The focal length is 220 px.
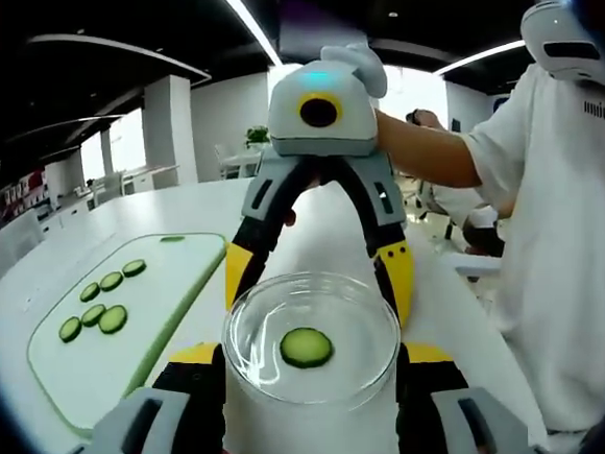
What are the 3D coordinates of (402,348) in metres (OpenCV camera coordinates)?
(0.052, 0.062, 0.094)

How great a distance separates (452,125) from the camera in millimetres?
3876

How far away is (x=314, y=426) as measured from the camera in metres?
0.073

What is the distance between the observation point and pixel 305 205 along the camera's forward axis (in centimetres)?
39.6

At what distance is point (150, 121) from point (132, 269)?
182.36 inches

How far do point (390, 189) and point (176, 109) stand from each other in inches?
179.54

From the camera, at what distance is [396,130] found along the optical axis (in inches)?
8.71

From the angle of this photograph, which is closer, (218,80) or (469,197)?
(469,197)

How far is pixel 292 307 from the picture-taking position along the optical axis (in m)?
0.153

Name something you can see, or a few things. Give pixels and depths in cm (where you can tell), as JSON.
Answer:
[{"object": "white shirt", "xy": [574, 244]}, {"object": "white table", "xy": [324, 229], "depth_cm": 29.3}, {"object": "green-edged cutting board", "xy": [136, 329], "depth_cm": 12.1}, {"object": "petri dish", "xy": [312, 340], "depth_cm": 12.0}]

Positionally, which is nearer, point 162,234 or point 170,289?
point 170,289

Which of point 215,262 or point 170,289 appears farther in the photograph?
point 215,262

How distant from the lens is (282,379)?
100mm

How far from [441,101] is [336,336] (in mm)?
5692

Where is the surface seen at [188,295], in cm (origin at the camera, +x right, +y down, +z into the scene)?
(-9.9, 5.8, 16.5)

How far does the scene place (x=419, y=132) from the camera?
22.5 centimetres

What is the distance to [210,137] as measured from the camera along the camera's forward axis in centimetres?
447.1

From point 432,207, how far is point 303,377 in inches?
59.31
